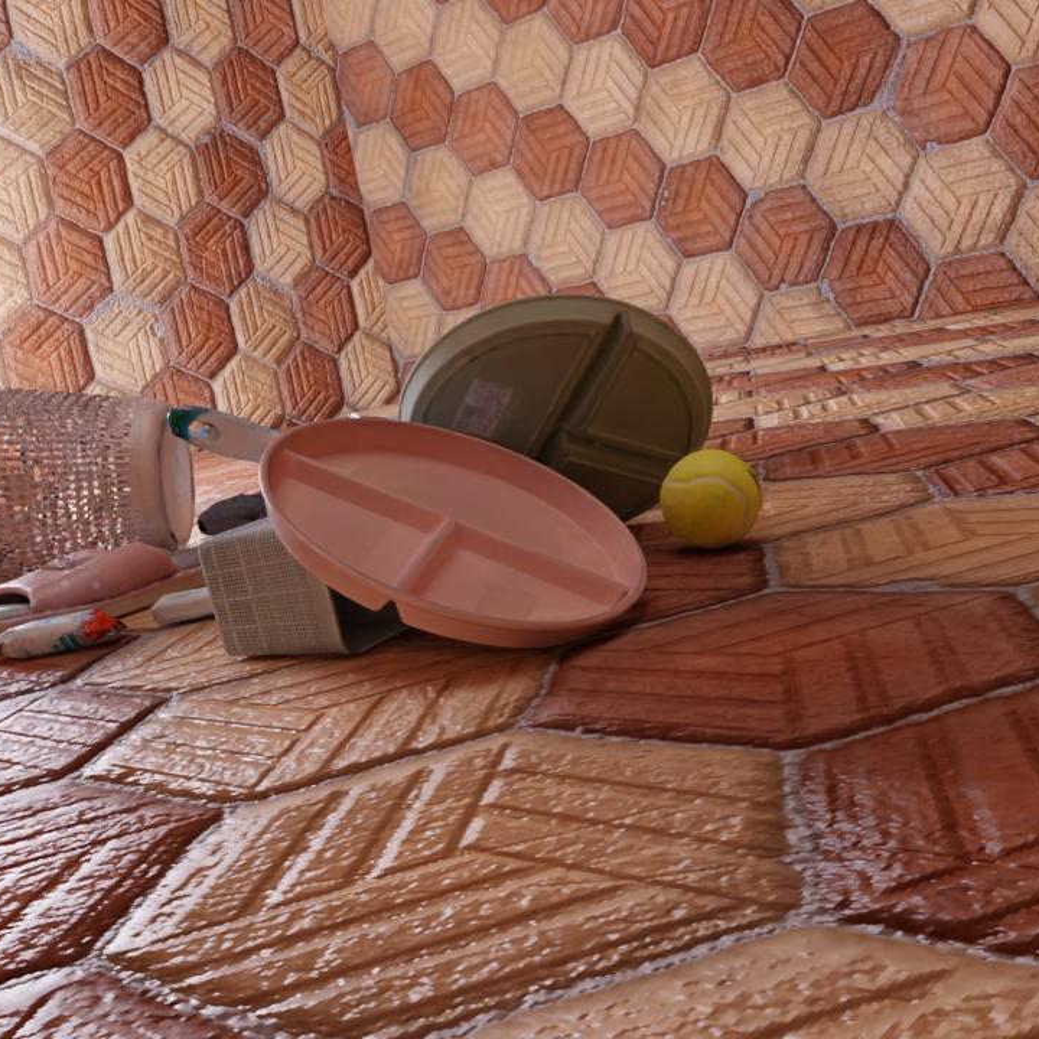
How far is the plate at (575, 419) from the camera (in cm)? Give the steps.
Endpoints: (445, 332), (700, 448)
Actual size ≈ 20.3 cm
Size in pixels = sqrt((700 - 445)^2 + (448 - 332)^2) = 280 px
Focal length ≈ 1320 px
Distance = focal length * actual size / size in pixels = 1320 * 20.3 / 280 = 95.7 cm
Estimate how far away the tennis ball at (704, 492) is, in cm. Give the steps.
Endpoints: (659, 498), (762, 498)
Actual size ≈ 6.8 cm
Size in pixels = 762 - 659 = 103 px
Distance = focal length * actual size / size in pixels = 1320 * 6.8 / 103 = 87.1 cm
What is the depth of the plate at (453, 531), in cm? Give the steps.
Endpoints: (260, 470), (641, 597)
Actual size ≈ 23.1 cm
Size in pixels = sqrt((641 - 260)^2 + (597 - 470)^2) = 402 px
Distance = focal length * actual size / size in pixels = 1320 * 23.1 / 402 = 75.9 cm
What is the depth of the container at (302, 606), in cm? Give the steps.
Endpoints: (213, 609), (396, 609)
Actual size ≈ 11.5 cm
Size in pixels = 396 - 213 = 183 px
Distance = focal length * actual size / size in pixels = 1320 * 11.5 / 183 = 83.0 cm
